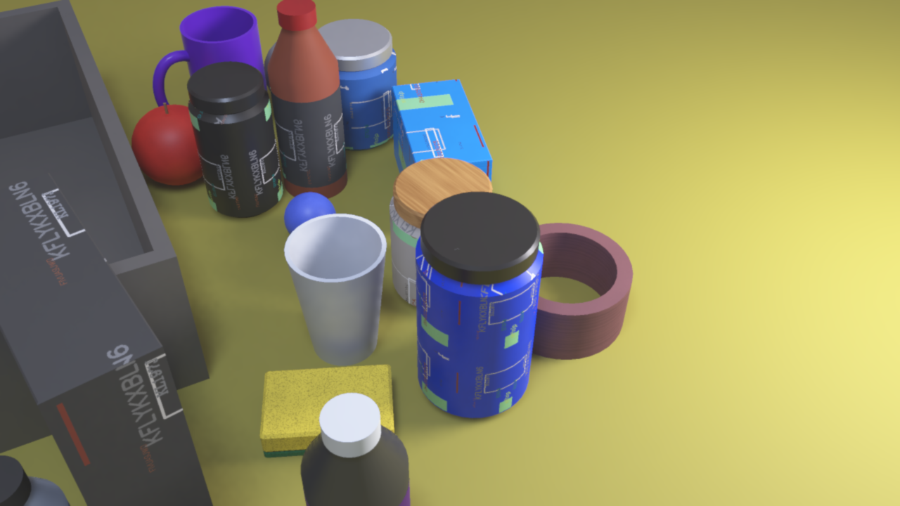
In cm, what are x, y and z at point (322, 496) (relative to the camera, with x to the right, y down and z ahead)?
(-6.5, 12.4, 44.8)

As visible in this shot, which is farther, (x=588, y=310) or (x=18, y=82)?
(x=18, y=82)

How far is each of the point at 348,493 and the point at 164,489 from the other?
92mm

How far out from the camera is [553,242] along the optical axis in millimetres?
684

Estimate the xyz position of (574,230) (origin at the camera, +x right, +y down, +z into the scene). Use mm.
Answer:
(96, -18, 680)

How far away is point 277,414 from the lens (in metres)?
0.578

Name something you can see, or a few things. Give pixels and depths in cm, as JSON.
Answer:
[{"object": "bottle", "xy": [306, 104], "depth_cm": 70.8}]

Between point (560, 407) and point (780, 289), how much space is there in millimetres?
222

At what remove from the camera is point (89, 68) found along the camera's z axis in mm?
707

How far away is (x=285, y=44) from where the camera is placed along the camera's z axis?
27.09 inches

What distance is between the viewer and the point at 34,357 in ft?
1.238

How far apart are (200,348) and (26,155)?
1.118 ft

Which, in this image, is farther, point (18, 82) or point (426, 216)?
point (18, 82)

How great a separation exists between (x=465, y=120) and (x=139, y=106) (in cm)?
35.6

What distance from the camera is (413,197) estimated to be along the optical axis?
0.628 metres

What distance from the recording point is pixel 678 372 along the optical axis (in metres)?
0.640

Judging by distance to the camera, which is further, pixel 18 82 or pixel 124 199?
pixel 18 82

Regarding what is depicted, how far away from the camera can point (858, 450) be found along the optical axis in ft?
1.943
